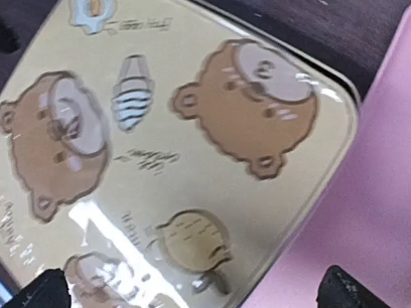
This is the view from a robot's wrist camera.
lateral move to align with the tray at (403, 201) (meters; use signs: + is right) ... 0.129
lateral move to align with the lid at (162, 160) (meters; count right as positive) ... -0.013
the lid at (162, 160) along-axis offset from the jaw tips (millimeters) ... 73
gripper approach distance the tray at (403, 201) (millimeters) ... 73
